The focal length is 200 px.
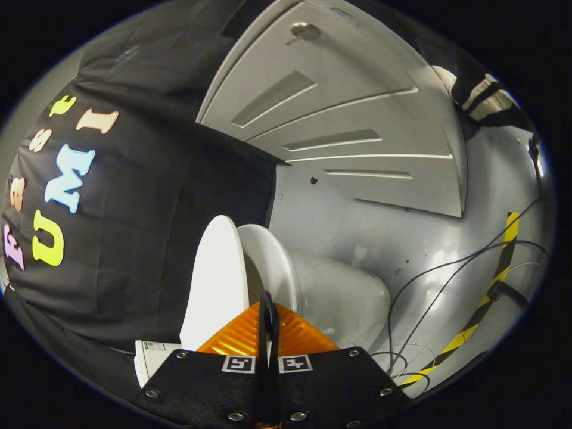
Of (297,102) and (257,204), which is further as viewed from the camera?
(257,204)

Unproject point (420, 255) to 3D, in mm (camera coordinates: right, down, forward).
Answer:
(348, 114, 404)

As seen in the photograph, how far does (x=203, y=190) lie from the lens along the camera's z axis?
88.0 centimetres

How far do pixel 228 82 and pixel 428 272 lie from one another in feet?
1.868

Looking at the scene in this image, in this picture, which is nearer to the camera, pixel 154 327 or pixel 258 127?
pixel 258 127

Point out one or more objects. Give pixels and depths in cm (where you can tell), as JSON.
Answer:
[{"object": "small box", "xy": [152, 357]}, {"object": "cables", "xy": [444, 287]}, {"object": "toilet lid", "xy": [215, 280]}, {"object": "striped tape", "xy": [485, 297]}, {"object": "door", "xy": [338, 120], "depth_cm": 18.3}]

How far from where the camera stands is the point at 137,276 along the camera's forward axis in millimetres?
674

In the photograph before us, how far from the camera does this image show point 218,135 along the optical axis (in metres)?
0.930

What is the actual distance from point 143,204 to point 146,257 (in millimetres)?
281

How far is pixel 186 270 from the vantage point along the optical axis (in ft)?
2.661

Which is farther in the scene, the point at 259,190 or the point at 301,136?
the point at 259,190

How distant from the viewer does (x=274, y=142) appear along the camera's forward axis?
0.328m

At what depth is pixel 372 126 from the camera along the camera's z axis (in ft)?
0.542

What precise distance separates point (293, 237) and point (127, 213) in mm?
766

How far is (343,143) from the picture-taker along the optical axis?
232mm

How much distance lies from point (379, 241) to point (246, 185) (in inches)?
29.73

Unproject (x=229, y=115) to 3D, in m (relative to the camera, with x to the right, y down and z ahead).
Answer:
(-0.084, -0.178, 0.258)

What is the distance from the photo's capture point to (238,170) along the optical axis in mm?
1007
